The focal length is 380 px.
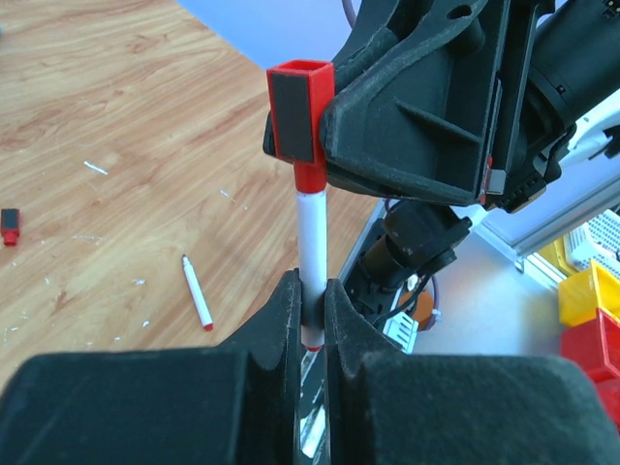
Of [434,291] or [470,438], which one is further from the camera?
[434,291]

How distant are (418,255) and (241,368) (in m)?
0.390

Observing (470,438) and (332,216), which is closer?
(470,438)

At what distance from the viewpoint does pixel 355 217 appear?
22.49 inches

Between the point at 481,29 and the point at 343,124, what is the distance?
0.089 metres

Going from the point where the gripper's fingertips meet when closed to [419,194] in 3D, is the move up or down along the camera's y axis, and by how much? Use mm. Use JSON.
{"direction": "up", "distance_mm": 33}

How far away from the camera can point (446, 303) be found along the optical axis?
561 millimetres

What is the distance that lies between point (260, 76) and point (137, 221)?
1.260ft

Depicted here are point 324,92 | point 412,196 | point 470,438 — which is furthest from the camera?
point 412,196

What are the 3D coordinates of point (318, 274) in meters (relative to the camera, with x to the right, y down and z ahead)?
(0.001, 0.012, 0.119)

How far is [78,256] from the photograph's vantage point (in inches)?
13.81

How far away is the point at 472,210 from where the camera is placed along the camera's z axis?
41.4 cm

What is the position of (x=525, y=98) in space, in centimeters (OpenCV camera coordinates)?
(11.8, -7.7, 21.0)

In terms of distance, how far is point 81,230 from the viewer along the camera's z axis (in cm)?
36.5

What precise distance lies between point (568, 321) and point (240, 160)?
62.6cm

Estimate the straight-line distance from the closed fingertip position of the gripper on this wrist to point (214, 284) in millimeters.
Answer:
275

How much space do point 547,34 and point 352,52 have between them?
138 mm

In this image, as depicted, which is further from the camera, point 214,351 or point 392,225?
point 392,225

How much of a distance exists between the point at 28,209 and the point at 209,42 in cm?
43.6

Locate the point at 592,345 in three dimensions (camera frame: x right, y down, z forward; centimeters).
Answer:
(42.7, 16.9, 57.7)

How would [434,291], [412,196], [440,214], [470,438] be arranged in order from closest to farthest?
[470,438] < [412,196] < [440,214] < [434,291]

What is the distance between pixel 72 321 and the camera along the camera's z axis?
31.9 cm

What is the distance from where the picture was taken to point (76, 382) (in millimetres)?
33

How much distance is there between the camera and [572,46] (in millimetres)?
192

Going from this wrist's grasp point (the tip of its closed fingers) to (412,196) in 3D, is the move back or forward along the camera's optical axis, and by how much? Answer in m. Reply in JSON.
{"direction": "back", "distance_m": 0.019}

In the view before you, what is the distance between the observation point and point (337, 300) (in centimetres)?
11.2

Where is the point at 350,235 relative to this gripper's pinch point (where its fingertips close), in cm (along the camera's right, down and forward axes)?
(5.0, -1.9, 39.3)
